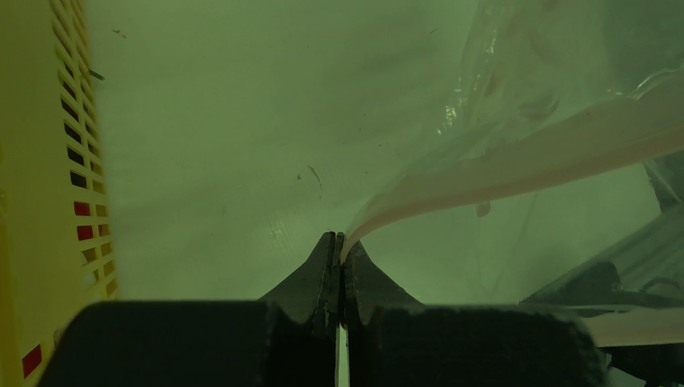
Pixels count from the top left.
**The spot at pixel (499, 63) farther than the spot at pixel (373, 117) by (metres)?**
0.061 m

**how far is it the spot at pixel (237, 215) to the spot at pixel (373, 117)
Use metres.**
0.178 m

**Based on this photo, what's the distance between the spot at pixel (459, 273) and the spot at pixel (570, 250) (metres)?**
0.179 m

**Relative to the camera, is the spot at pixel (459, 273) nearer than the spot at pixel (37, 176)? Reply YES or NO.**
NO

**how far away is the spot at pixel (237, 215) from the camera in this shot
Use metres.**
0.332 m

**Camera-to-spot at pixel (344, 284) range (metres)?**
0.093 m

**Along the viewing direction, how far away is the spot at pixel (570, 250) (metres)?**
0.462 m

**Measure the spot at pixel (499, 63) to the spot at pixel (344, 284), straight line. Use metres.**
0.448 m

